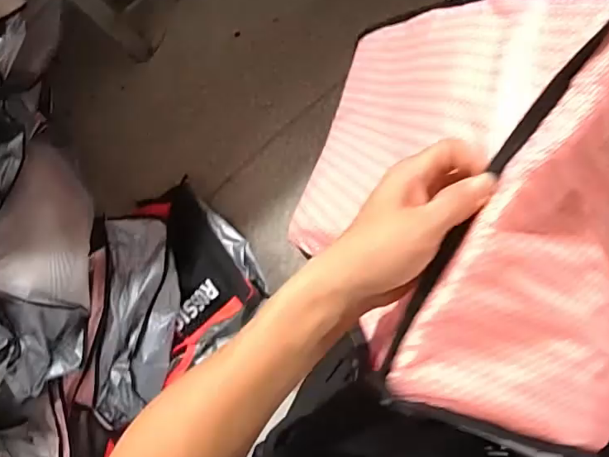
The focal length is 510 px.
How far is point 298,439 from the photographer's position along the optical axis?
0.440 metres

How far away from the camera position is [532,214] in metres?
0.320

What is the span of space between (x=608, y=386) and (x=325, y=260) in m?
0.262

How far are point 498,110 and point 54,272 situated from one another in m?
0.789

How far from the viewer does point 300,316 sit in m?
0.329

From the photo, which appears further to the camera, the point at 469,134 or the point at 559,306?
the point at 469,134

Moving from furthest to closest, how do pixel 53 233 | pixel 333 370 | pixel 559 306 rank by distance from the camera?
pixel 53 233 > pixel 333 370 > pixel 559 306

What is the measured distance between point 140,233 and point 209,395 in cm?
77.9

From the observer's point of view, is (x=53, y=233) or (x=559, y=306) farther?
(x=53, y=233)

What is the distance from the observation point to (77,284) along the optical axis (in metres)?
0.885

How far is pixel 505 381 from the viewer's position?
1.077 ft

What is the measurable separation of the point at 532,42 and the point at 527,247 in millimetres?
177

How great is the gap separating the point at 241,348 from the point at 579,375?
0.833ft

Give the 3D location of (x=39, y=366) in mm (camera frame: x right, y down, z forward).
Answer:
(-504, 237, 834)

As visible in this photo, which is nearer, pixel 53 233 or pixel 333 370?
pixel 333 370

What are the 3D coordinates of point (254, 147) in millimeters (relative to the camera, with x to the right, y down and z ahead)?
(-111, -184, 1130)

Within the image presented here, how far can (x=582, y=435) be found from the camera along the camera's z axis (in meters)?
0.341

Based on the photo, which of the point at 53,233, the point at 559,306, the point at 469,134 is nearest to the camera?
the point at 559,306

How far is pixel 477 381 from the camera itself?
0.328 meters

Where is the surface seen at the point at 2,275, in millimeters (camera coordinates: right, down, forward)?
(-528, 59, 770)

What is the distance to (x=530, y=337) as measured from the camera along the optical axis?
32.8 cm

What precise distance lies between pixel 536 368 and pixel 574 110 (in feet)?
0.608

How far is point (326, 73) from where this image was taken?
44.31 inches
